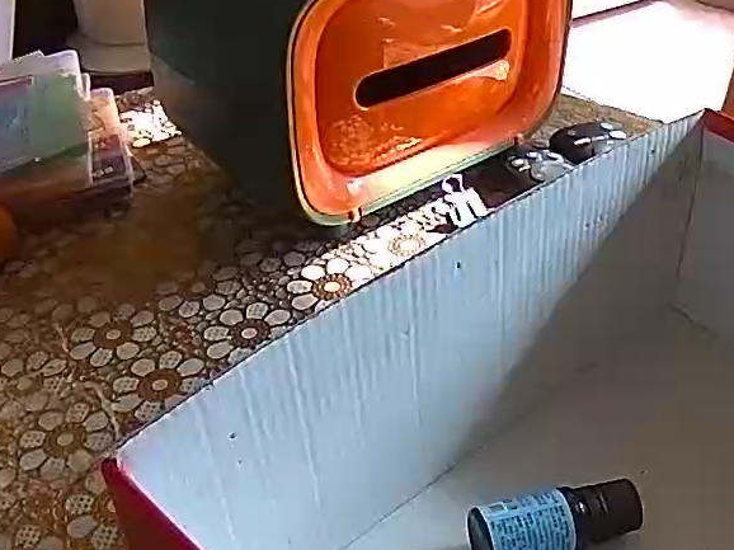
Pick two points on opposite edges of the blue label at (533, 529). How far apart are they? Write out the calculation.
Physical size ≈ 2.9 cm
Edge pixels: (490, 540), (571, 520)
Apparent size = √((571 − 490)² + (540 − 520)²) = 83 px
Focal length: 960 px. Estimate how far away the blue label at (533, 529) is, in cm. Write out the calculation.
Distance = focal length × physical size ÷ apparent size = 960 × 2.9 ÷ 83 = 33.5 cm
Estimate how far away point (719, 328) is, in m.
0.432
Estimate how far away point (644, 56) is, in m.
1.862
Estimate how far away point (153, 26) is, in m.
0.440
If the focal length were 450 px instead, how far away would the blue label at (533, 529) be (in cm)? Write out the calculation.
Distance = focal length × physical size ÷ apparent size = 450 × 2.9 ÷ 83 = 15.7 cm
